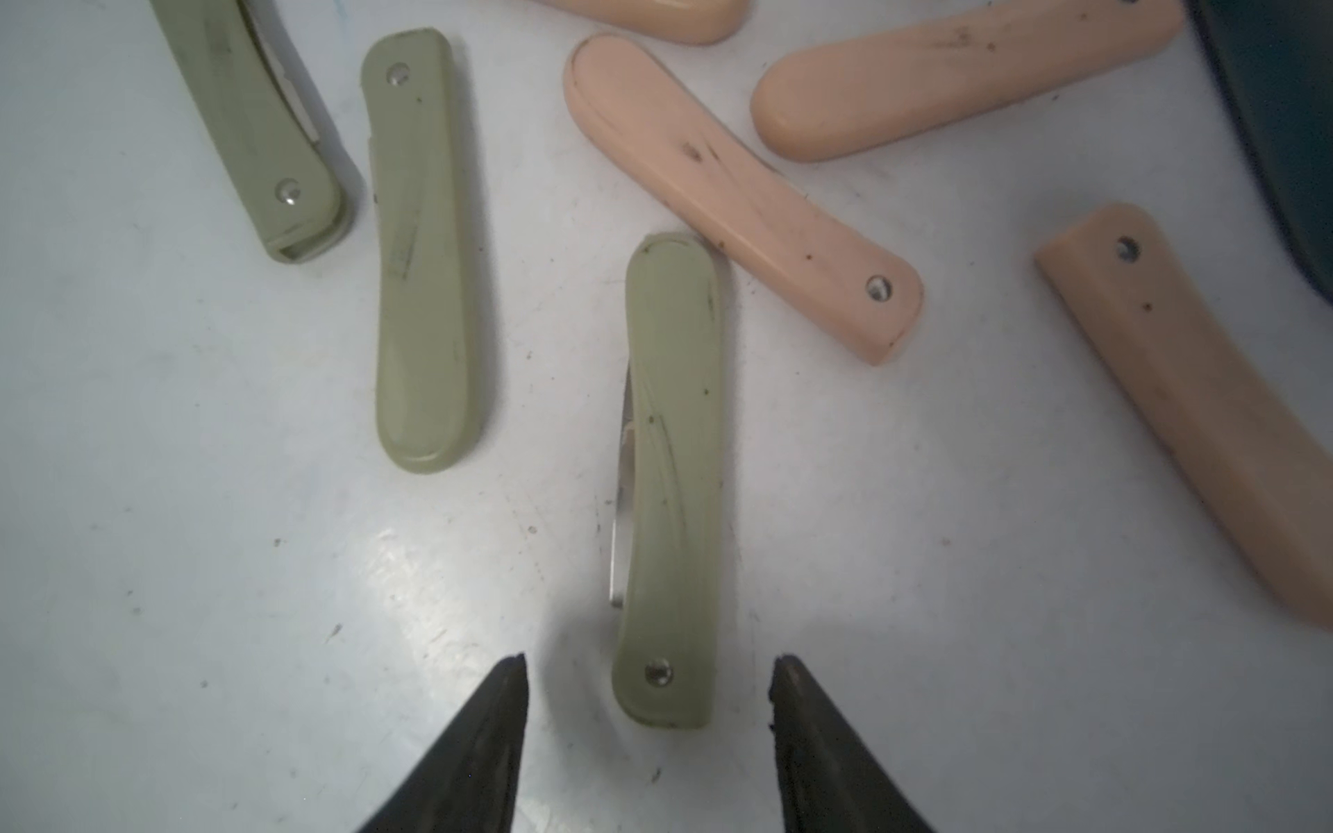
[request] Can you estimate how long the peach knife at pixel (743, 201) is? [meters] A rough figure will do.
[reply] 0.10 meters
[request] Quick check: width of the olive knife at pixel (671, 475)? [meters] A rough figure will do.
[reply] 0.02 meters
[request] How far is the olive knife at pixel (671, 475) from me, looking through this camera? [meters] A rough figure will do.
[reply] 0.10 meters
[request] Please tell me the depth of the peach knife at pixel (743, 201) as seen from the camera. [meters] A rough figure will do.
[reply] 0.11 meters
